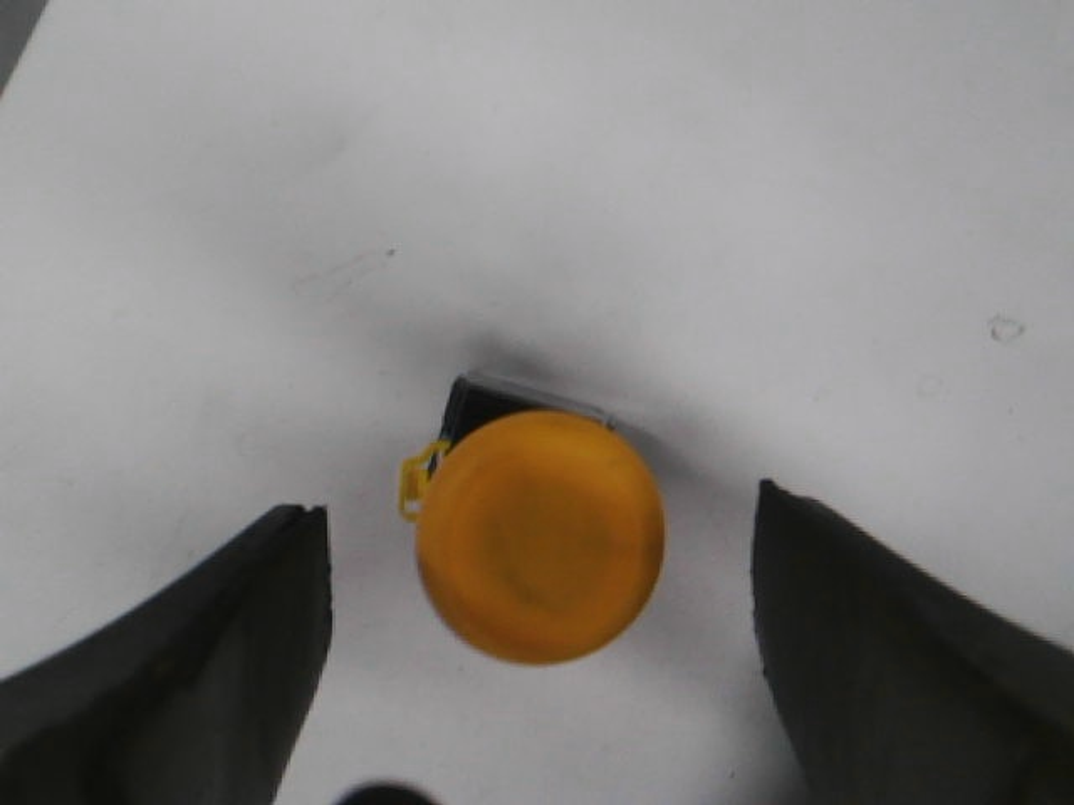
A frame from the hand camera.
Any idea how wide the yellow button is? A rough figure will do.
4 cm
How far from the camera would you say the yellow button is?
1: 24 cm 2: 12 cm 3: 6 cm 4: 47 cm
2
